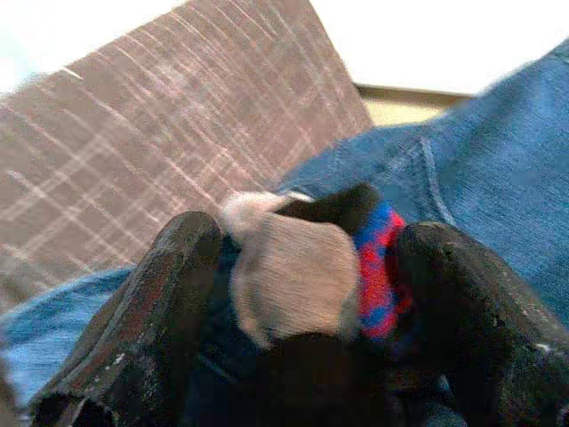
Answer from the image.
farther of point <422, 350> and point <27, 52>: point <27, 52>
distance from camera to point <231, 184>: 10.9 inches
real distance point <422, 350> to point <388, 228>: 1.3 inches
